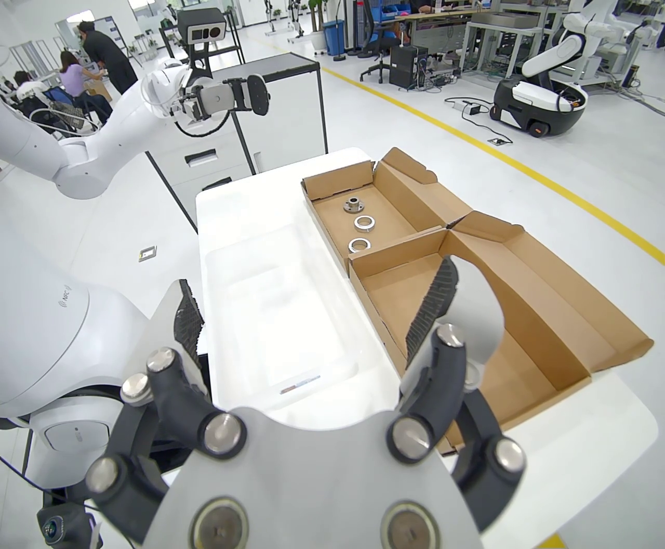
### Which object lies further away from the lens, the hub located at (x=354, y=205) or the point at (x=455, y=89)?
point at (x=455, y=89)

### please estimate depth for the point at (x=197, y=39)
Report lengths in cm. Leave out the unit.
36.6

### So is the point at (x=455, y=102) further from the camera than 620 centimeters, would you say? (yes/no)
No

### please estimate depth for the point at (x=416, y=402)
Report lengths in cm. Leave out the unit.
6.4

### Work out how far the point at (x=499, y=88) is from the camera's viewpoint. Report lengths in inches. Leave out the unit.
85.8

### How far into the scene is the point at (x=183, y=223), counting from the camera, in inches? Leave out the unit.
72.3

